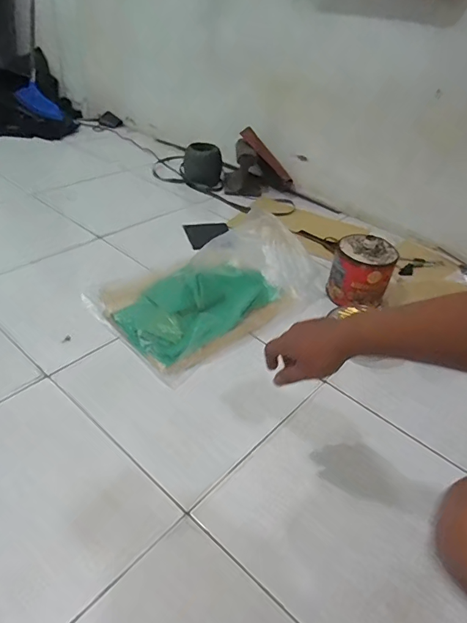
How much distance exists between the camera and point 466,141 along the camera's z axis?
127.1 cm

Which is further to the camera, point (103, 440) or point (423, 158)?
point (423, 158)

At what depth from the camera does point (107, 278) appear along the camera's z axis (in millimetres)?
1125

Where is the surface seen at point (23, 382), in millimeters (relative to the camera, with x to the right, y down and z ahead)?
(-409, 139, 851)

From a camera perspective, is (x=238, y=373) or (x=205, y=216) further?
(x=205, y=216)

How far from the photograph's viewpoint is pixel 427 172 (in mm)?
1387

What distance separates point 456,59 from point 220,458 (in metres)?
1.165

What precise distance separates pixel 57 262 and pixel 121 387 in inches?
18.56

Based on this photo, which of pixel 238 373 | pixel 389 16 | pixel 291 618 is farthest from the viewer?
pixel 389 16

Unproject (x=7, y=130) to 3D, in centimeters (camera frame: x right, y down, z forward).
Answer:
(-98.4, -78.5, 189.8)

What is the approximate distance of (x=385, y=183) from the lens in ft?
5.044

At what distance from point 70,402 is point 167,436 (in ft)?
0.657

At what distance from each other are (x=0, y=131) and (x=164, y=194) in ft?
2.668

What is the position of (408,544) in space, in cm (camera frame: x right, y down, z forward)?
(26.2, 34.8, 65.4)

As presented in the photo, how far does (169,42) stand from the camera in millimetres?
1839

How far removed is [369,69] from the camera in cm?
135.9

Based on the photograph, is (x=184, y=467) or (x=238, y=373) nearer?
(x=184, y=467)

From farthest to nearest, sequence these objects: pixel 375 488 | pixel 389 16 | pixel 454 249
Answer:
pixel 454 249
pixel 389 16
pixel 375 488

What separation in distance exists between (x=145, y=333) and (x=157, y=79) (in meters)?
1.495

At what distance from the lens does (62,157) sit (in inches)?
73.38

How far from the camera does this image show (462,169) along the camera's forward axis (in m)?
1.292

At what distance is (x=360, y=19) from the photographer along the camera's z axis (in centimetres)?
130.3

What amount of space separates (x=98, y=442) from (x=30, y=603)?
0.249m
